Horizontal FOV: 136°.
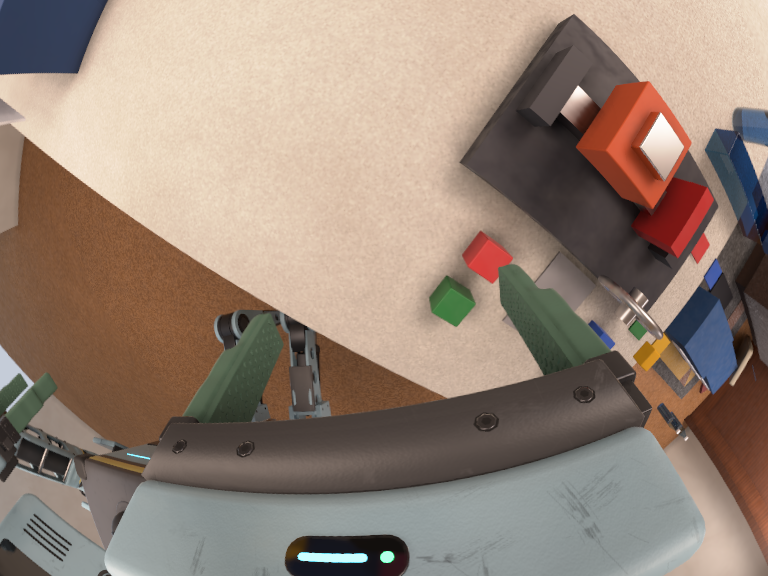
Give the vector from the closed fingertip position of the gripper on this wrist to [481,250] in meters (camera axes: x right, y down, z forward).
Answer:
(0.122, -0.057, 0.240)

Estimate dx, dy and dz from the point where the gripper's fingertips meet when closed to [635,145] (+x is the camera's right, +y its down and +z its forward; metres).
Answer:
(0.233, -0.142, 0.063)

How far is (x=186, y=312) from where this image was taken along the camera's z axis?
141.7 centimetres

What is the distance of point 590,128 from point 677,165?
4.20 inches

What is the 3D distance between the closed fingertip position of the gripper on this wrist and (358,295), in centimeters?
32.7

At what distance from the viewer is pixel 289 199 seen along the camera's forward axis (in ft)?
1.370

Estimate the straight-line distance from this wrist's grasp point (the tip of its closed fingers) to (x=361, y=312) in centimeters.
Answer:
34.0

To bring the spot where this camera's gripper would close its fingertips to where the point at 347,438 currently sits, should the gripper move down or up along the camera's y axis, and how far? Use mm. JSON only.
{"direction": "down", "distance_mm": 20}

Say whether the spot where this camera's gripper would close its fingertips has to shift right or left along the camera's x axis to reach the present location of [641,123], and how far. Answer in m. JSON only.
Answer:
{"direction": "right", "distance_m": 0.246}

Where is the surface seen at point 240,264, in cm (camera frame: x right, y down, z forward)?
(-22.0, -3.6, 46.2)

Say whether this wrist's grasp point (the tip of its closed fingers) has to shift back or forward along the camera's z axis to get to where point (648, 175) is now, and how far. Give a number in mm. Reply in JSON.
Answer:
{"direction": "forward", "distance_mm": 80}

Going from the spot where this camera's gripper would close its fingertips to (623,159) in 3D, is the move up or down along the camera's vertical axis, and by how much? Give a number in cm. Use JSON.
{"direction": "up", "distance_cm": 13.1}

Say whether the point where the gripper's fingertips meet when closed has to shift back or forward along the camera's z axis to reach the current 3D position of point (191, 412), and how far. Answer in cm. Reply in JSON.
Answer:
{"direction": "back", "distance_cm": 6.0}

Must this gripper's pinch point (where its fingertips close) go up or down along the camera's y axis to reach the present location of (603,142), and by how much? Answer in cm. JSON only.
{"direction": "up", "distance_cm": 14.8}

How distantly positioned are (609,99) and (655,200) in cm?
11.9

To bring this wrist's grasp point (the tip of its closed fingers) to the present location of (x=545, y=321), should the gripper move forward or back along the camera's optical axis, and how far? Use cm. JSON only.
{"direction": "back", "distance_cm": 5.5}

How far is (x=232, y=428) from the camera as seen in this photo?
0.066 metres

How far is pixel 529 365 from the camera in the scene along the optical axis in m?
0.525

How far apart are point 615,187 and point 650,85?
12.6 cm

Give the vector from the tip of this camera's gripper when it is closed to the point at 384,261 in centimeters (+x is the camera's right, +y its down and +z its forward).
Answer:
(0.1, -4.7, 30.0)
